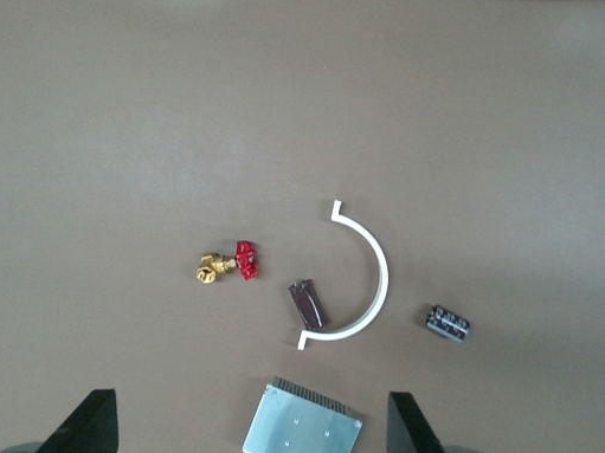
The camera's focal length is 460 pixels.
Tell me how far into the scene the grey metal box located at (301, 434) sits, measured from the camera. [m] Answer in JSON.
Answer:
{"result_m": 0.577}
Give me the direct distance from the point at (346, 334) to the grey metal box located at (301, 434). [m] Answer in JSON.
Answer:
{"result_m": 0.141}
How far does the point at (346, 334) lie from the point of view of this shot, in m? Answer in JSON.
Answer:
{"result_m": 0.585}
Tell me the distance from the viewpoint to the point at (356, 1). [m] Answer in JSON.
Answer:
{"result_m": 0.597}
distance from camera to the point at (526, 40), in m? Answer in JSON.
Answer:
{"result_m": 0.592}
